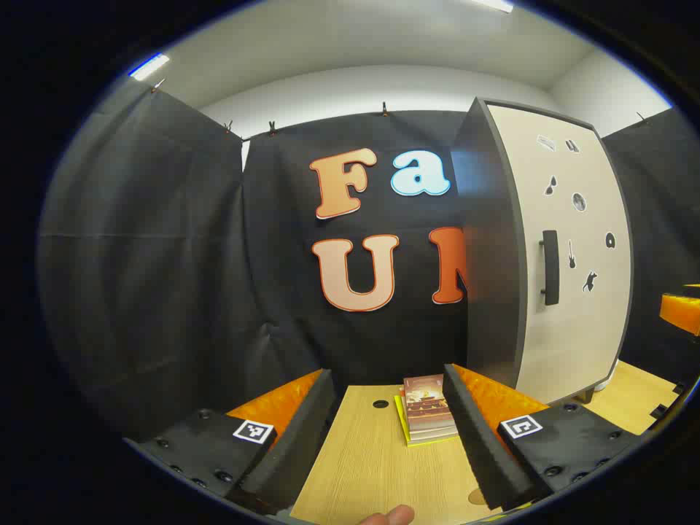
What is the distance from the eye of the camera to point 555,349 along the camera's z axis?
1.000 feet

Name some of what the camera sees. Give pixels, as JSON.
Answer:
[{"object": "table", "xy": [370, 467]}, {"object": "cabinet", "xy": [559, 255]}]

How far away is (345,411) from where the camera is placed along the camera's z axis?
2.262ft

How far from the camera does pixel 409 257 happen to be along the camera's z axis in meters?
0.84

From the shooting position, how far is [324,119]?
3.008 ft

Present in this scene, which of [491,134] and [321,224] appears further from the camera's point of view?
[321,224]

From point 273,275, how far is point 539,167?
937 mm

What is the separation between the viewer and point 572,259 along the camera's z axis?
0.969ft

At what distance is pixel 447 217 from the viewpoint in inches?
32.04

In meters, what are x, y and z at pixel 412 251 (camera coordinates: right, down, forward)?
(0.226, -0.044, 0.838)

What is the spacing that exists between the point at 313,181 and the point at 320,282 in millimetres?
470

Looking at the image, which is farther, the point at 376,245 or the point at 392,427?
the point at 376,245

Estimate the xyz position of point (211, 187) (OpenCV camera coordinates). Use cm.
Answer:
(-52.9, -31.3, 72.6)

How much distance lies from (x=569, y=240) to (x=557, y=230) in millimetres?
38

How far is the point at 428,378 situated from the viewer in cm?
67.5

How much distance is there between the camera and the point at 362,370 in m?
0.91

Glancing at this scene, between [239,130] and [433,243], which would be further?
[239,130]

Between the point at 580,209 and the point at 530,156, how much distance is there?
16.3cm
